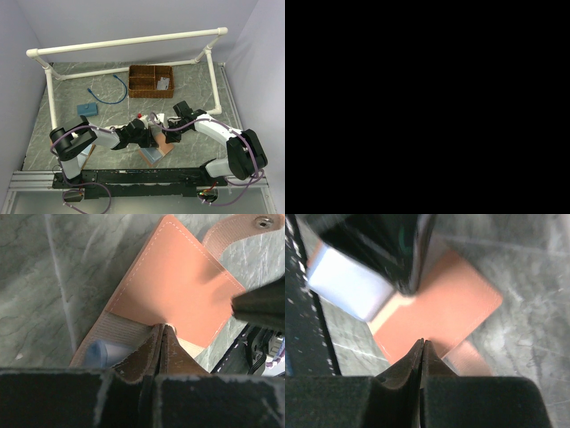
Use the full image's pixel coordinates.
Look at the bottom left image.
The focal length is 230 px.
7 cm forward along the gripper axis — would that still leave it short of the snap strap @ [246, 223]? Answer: no
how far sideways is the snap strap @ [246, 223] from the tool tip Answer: About 5.1 cm right.
